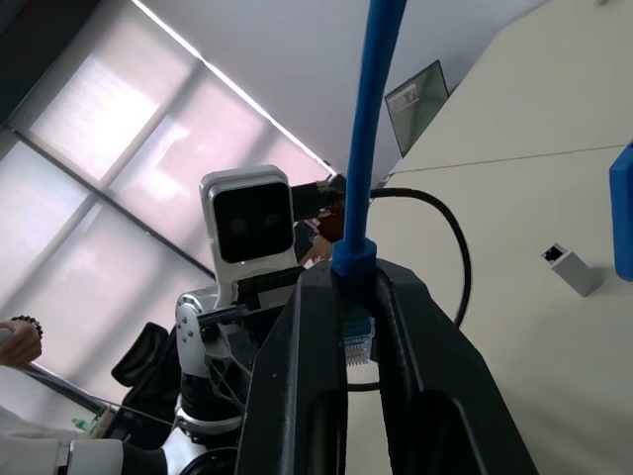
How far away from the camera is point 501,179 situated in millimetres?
442

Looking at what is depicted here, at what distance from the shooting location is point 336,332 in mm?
66

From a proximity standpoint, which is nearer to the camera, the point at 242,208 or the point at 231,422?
the point at 242,208

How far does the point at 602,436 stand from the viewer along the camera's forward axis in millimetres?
203

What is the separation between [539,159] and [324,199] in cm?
29.8

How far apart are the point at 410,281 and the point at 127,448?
1.147 ft

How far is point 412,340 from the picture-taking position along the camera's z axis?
0.215ft

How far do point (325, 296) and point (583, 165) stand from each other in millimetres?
373

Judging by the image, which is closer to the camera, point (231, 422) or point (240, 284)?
point (240, 284)

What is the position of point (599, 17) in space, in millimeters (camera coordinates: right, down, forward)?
(377, -289, 508)

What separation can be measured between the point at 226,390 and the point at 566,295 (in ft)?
0.795

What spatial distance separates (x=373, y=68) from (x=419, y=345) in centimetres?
4.7

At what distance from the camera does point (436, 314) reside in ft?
0.234

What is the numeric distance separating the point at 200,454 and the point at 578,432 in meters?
0.250

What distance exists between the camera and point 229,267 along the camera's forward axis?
0.673 ft

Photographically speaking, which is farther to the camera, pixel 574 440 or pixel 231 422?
pixel 231 422

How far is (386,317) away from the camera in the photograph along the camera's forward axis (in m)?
0.076

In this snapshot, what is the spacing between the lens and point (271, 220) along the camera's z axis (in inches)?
8.09

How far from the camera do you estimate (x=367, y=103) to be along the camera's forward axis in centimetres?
6.8

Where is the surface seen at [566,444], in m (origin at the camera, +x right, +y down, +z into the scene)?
(0.140, 0.115, 0.214)

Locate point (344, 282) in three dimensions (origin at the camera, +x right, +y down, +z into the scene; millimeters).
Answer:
(7, 10, 88)
